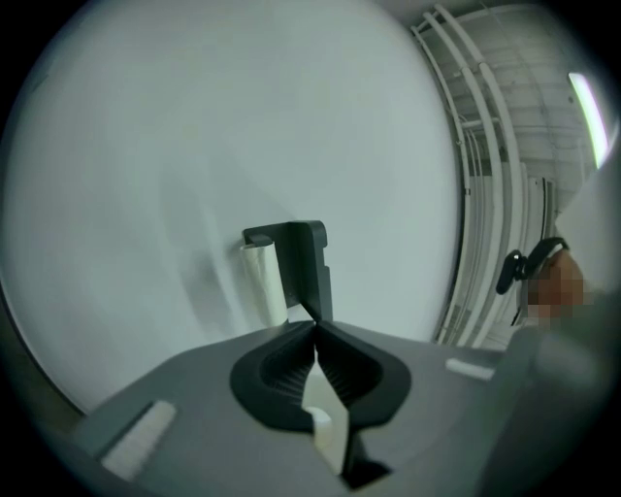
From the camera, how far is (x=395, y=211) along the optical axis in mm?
338

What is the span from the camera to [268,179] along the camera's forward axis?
0.21m

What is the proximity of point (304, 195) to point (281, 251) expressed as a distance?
10.2 centimetres

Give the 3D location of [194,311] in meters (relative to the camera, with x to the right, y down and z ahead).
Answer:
(-0.193, 0.104, 0.193)

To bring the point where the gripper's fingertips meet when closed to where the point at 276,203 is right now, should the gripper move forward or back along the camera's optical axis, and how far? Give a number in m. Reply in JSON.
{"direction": "forward", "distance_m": 0.115}

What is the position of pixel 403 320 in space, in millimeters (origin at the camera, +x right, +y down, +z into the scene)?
(335, 268, 455)

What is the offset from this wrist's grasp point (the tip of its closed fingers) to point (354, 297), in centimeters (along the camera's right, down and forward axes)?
(9.0, 6.0, 20.8)

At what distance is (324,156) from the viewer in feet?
0.80

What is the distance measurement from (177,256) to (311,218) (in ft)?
0.74

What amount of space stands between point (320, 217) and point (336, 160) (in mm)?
117

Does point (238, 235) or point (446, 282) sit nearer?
point (238, 235)

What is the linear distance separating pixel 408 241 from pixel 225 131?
0.49 m

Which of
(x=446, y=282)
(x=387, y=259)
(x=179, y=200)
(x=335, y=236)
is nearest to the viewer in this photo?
(x=179, y=200)

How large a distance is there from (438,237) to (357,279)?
1.455ft

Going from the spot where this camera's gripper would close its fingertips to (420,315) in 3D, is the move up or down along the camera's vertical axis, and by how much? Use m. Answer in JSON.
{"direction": "down", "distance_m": 0.256}

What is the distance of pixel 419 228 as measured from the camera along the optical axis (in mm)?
400

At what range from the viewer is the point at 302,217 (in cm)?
24.6

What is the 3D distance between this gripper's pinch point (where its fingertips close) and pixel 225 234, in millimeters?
181

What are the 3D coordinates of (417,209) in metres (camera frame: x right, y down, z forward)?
(0.323, -0.119, 0.384)

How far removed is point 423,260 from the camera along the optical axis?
0.44 meters

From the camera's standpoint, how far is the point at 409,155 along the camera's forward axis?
0.34 metres

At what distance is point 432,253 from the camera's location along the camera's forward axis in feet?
1.54

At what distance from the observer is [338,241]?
0.28 meters

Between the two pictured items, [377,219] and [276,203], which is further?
[377,219]

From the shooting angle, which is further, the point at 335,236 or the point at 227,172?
the point at 335,236

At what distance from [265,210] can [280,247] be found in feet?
0.21

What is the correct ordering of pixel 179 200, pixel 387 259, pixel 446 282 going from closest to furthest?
pixel 179 200 < pixel 387 259 < pixel 446 282
